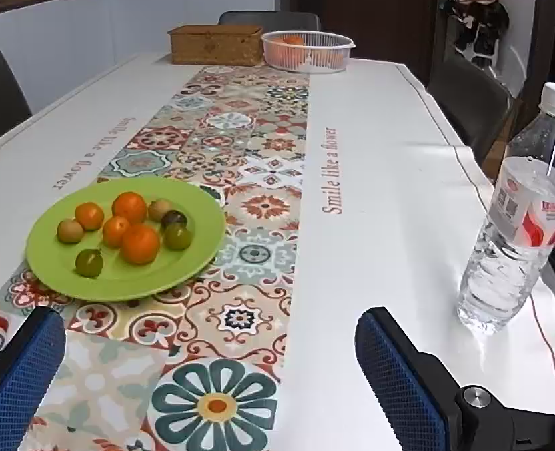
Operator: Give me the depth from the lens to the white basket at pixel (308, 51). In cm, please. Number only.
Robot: 98.4
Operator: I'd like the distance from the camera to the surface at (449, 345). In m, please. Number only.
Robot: 0.339
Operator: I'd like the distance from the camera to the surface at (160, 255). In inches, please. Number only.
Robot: 16.1
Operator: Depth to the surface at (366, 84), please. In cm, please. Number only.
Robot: 96.7
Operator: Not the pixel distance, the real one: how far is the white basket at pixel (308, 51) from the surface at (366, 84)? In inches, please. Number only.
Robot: 6.7
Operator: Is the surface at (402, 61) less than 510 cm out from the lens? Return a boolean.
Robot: True
